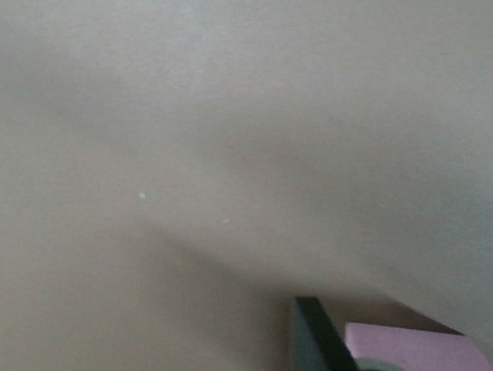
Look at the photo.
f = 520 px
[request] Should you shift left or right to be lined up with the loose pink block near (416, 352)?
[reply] Right
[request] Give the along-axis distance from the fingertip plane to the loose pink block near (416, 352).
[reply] 8.0 centimetres
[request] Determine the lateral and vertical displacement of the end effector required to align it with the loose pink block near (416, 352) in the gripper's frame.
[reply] Right: 12.8 centimetres, down: 5.3 centimetres
